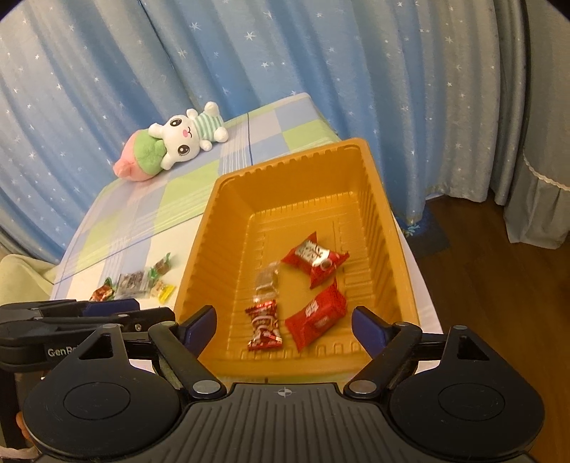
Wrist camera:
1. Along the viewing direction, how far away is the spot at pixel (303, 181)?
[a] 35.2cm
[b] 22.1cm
[a]
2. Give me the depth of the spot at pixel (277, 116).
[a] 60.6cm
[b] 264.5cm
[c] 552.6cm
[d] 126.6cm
[a]
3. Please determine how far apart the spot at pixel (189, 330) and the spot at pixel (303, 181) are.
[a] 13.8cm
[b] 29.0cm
[b]
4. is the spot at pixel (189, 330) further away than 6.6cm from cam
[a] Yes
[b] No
[a]
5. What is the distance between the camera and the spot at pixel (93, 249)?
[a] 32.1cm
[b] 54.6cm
[b]
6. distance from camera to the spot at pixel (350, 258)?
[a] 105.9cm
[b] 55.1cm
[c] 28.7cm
[c]
